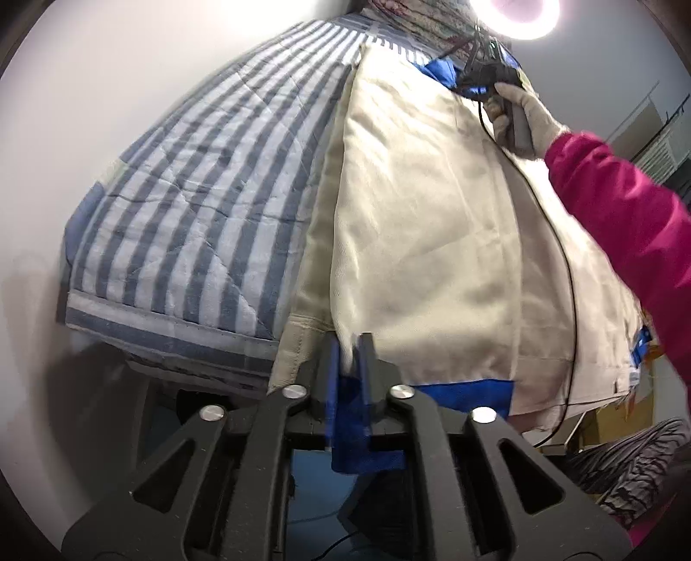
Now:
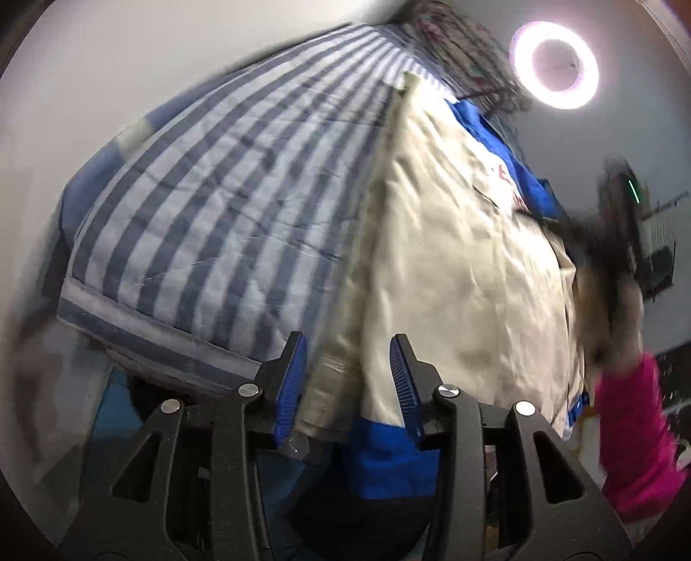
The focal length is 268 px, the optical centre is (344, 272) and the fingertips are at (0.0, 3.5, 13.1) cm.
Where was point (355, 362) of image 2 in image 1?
[326, 316]
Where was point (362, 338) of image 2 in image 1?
[330, 288]
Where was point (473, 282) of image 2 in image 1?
[470, 218]
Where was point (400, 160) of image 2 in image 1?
[356, 117]
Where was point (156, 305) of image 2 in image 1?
[136, 296]
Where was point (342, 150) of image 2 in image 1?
[298, 129]
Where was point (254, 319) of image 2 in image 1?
[218, 291]
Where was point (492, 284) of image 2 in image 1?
[497, 216]
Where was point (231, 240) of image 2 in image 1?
[194, 229]
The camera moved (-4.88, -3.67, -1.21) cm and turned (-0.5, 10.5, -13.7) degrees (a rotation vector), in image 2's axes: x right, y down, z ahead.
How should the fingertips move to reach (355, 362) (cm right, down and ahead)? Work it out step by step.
In image 1: (326, 316)
Lens distortion: small
With the camera's turn undone = (326, 316) rotated by (0.5, -10.5, 13.7) degrees = (266, 303)
Disparity in x = 266 - 355 = -89 px
Pixels from centre = 266 - 344 = -78 px
Depth = (focal length * move right - pixels from centre * move ahead) / disparity = (268 * (-4.88) - (-78) * (-1.21)) / (-89) = (-1307.84 - 94.38) / (-89) = -1402.22 / (-89) = 15.8 cm
Right of the camera ≈ 0.7 cm
Down from the camera ≈ 5.5 cm
From the fingertips = (right, down, depth) - fingertips = (0.7, 5.5, 15.8) - (0.0, 3.5, 13.1) = (0.7, 2.0, 2.7) cm
Between the fingers? no
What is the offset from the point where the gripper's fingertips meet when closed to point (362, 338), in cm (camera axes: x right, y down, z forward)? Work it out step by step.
In image 1: (330, 288)
Lens distortion: small
With the camera's turn undone = (330, 288) rotated by (0.5, -10.5, 13.7) degrees = (277, 276)
Disparity in x = 277 - 362 = -85 px
Pixels from centre = 277 - 344 = -67 px
Depth = (focal length * move right - pixels from centre * move ahead) / disparity = (268 * (-4.88) - (-67) * (-1.21)) / (-85) = (-1307.84 - 81.07) / (-85) = -1388.91 / (-85) = 16.3 cm
Right of the camera = (x - centre x) * depth / focal length = (362 - 344) * 16.3 / 268 = 1.1 cm
Down from the camera = (y - centre y) * depth / focal length = (338 - 272) * 16.3 / 268 = 4.0 cm
From the fingertips = (right, down, depth) - fingertips = (1.1, 4.0, 16.3) - (0.0, 3.5, 13.1) = (1.1, 0.5, 3.2) cm
Between the fingers? no
